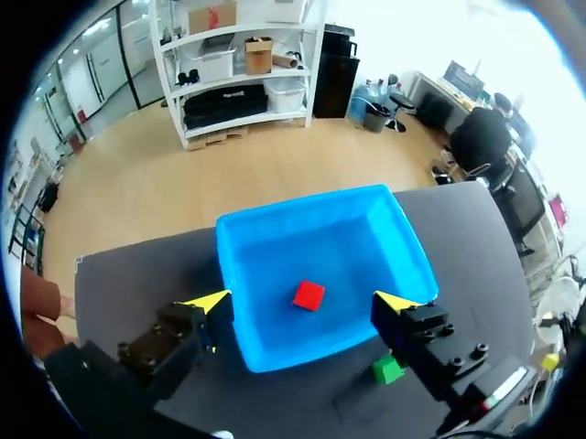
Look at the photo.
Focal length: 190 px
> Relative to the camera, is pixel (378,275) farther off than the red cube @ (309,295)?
yes
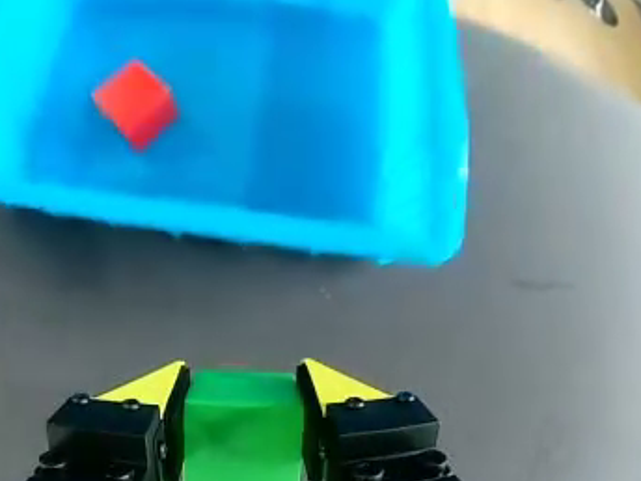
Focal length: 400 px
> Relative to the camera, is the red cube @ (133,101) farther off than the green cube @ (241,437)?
yes
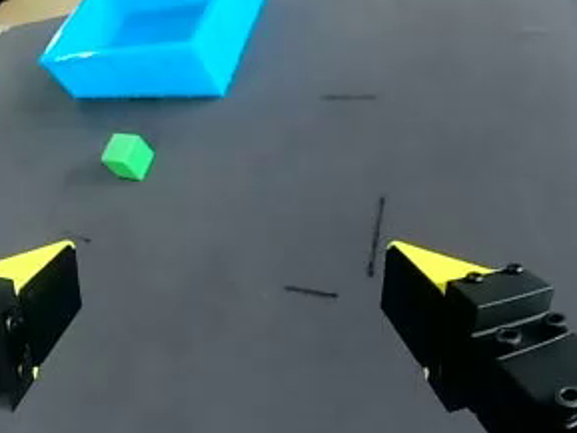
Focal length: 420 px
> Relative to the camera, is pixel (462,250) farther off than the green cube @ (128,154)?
no
